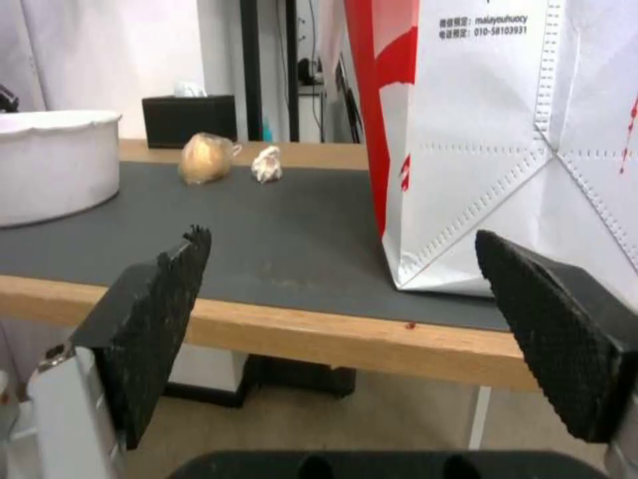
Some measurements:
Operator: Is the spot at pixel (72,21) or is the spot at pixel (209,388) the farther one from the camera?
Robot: The spot at pixel (209,388).
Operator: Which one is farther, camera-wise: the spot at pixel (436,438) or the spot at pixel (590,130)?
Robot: The spot at pixel (436,438).
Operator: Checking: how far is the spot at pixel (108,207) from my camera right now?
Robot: About 0.491 meters.
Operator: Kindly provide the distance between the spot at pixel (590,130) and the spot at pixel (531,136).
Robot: About 0.036 meters.
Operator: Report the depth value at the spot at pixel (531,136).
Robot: About 0.233 meters.
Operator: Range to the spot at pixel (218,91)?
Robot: About 1.014 meters.
